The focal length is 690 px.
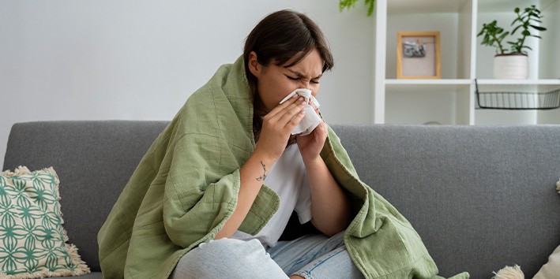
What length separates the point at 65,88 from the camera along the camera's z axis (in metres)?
3.25

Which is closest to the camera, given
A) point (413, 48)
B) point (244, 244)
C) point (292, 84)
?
point (244, 244)

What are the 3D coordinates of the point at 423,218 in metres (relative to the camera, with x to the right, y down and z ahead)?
(0.39, 0.22, 1.87)

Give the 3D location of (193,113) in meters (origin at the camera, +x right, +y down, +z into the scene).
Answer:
(-0.20, -0.06, 1.55)

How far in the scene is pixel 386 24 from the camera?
10.1 feet

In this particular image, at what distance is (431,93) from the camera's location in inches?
122

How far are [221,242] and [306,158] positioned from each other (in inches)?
15.6

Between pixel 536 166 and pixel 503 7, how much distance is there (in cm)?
128

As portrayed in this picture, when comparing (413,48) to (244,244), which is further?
(413,48)

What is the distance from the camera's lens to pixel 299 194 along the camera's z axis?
1710 millimetres

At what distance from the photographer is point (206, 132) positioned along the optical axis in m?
1.53

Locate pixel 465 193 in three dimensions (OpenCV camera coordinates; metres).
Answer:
(0.51, 0.15, 1.88)

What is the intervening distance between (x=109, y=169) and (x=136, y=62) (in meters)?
1.31

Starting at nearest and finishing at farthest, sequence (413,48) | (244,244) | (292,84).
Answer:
(244,244)
(292,84)
(413,48)

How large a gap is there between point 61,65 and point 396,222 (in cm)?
211

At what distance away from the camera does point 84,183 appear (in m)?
1.96

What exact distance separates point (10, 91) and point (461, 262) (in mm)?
2347

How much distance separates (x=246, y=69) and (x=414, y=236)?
22.8 inches

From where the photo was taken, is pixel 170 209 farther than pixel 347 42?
No

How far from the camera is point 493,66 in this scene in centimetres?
303

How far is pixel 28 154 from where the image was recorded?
2010 mm

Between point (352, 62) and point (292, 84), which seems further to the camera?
point (352, 62)

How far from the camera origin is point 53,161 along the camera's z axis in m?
2.00
